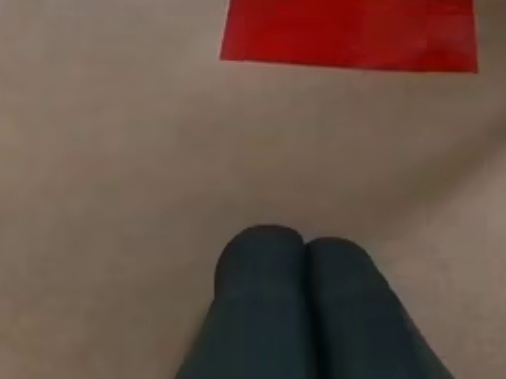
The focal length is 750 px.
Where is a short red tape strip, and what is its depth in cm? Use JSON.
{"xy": [279, 23], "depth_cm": 13.9}
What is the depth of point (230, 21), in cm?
13.9
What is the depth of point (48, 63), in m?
0.135
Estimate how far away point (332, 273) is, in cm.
8.9
